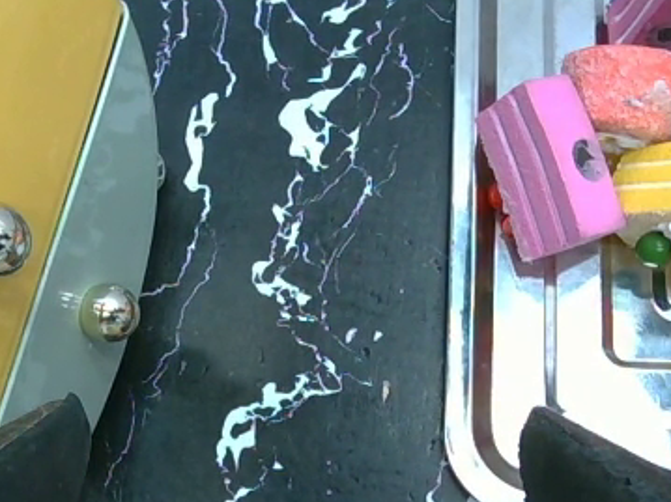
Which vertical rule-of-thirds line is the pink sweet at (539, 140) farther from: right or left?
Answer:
left
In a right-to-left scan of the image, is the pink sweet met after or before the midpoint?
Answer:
before
